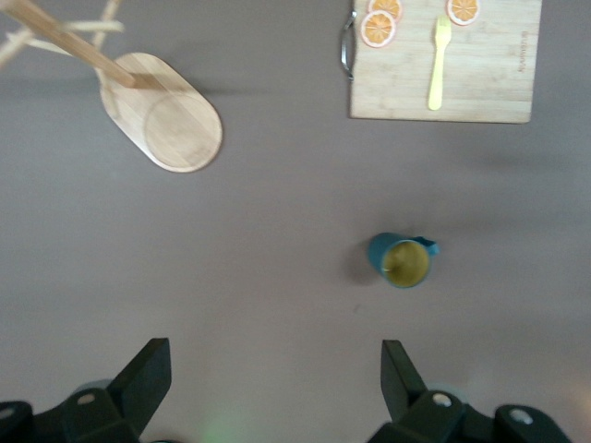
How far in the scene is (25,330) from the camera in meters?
0.637

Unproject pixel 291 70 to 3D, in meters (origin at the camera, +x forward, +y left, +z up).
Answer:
(0.615, 0.012, 0.267)

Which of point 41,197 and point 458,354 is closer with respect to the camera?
point 41,197

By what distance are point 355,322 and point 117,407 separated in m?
0.612

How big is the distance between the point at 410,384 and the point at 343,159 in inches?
21.91

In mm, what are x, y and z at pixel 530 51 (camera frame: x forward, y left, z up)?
(630, -412, 309)

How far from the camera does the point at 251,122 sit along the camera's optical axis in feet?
2.036

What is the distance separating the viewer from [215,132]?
60.8 cm

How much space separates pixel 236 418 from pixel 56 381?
340mm

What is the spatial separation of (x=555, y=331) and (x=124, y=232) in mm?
864

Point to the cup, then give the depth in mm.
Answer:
[404, 261], 637 mm

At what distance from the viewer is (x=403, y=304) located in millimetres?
691

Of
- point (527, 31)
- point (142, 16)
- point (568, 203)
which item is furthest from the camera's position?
point (568, 203)

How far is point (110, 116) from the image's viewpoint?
0.595 metres

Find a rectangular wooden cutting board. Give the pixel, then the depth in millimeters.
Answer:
(490, 92), 634 millimeters

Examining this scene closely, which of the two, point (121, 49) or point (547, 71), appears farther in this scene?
point (547, 71)

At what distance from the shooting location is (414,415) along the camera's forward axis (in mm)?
102

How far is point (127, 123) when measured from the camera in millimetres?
596

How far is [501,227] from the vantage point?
68.6cm
